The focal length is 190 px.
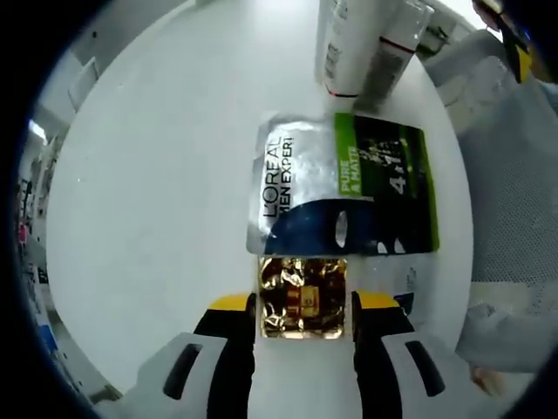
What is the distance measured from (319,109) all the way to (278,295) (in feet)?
0.51

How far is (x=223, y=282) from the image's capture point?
0.12 m

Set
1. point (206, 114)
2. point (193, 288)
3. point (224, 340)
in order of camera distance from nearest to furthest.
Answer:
point (224, 340)
point (193, 288)
point (206, 114)

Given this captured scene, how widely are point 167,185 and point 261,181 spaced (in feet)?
0.30

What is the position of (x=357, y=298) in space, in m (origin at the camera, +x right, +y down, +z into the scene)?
(0.032, 0.044, 0.088)

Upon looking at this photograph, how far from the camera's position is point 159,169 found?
0.14m

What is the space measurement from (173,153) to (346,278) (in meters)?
0.19

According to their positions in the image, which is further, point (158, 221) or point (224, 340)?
point (158, 221)

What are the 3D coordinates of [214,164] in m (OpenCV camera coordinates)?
(-0.069, -0.042, 0.139)

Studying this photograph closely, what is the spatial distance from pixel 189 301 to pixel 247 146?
0.14 metres

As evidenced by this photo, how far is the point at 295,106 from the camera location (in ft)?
0.48

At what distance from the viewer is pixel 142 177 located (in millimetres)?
139

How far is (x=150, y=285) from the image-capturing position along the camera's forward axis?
0.12 metres

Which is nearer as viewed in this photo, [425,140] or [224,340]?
[224,340]

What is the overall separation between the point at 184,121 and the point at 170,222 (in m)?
0.10

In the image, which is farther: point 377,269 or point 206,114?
point 206,114

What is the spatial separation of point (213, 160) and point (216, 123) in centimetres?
4.0

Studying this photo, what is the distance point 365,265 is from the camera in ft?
0.41

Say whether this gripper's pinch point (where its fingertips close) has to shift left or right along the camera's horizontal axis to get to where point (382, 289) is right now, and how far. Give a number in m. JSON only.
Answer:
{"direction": "right", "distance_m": 0.068}

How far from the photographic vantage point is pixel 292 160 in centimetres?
13.5

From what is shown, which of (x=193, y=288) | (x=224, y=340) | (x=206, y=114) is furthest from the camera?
(x=206, y=114)

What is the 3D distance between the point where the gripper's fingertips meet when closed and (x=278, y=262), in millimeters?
21

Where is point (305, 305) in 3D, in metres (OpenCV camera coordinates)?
(0.006, 0.063, 0.119)

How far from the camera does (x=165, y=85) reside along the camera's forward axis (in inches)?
6.40

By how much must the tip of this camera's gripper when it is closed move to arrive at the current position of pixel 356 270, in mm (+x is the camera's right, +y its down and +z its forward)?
(45, -11, 1)

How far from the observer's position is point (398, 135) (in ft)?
0.46

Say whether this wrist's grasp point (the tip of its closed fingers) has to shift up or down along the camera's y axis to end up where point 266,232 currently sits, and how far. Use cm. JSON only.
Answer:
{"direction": "up", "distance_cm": 3.8}
